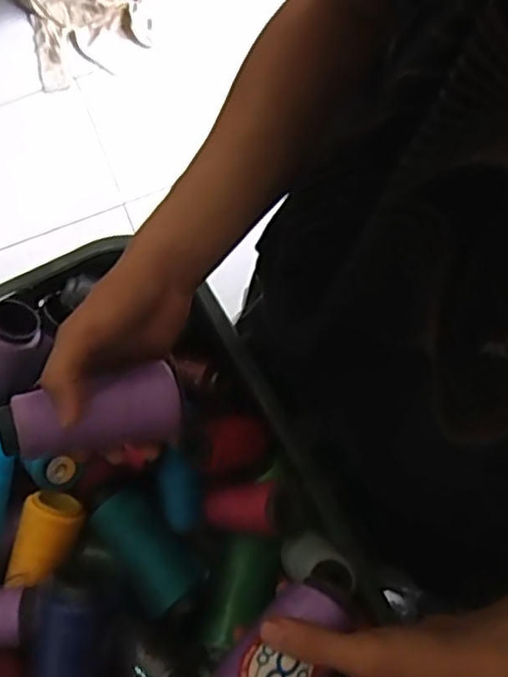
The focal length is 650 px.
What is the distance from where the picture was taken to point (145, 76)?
1712 millimetres

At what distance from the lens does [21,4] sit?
1.721m

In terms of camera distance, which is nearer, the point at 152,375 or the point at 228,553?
the point at 152,375

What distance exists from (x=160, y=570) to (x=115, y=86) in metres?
1.481

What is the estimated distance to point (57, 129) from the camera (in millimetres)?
1657

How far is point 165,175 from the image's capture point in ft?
5.307

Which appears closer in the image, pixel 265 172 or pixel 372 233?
pixel 372 233

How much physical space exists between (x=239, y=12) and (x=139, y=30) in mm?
280

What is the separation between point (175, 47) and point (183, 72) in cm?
7.1

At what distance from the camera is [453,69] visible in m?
0.240

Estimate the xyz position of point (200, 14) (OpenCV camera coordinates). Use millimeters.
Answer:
(-145, -856, 1764)

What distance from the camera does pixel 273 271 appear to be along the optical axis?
45.7cm

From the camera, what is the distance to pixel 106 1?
171.7cm

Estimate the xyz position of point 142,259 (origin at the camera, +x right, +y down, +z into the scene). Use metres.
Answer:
(-0.069, -0.049, 0.400)

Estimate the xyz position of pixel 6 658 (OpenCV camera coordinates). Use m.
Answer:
(-0.189, 0.244, 0.475)

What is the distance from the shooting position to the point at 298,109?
0.410 m

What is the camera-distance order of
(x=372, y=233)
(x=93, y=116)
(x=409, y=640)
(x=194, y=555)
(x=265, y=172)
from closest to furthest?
(x=372, y=233), (x=409, y=640), (x=265, y=172), (x=194, y=555), (x=93, y=116)

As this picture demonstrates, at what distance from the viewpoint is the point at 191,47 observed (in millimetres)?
1744

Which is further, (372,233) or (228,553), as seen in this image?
(228,553)

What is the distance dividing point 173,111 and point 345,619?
1521mm

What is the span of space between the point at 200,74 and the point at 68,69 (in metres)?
0.343

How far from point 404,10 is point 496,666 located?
0.331m

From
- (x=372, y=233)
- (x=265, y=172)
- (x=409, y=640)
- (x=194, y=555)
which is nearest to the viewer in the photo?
(x=372, y=233)
